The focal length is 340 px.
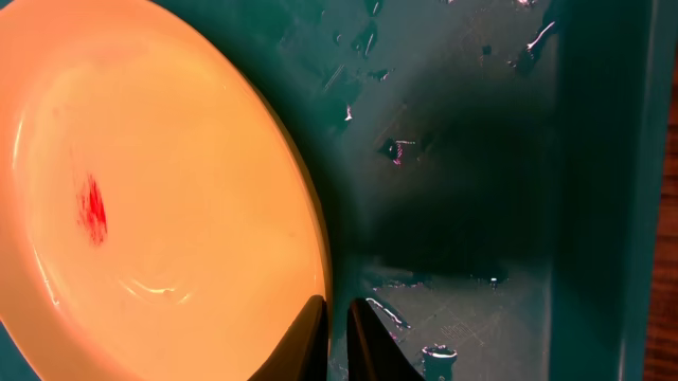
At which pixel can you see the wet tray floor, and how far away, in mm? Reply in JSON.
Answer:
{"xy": [477, 158], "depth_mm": 95}

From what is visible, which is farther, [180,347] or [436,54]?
[180,347]

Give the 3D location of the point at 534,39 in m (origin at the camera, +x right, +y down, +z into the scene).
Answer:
(0.050, -0.038, 0.085)

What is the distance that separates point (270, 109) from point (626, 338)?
0.12 m

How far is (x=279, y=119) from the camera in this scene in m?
0.11

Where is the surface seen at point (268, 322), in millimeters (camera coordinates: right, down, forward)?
(-25, 50, 128)

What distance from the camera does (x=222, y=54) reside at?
115mm

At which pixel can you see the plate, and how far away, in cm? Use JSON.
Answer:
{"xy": [159, 191], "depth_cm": 13.5}

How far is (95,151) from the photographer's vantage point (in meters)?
0.14

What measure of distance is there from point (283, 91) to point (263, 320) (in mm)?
84

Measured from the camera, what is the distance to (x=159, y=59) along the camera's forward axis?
122 millimetres

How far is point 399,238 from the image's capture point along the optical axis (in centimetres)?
10.8

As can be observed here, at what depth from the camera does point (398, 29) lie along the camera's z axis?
0.10 m

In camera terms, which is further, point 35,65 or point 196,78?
point 35,65

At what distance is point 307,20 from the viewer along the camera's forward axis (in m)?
0.10

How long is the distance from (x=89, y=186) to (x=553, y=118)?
176mm

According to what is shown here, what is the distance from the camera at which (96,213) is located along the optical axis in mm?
151

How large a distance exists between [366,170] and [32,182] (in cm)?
16.5

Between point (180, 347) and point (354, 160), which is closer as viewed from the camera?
point (354, 160)
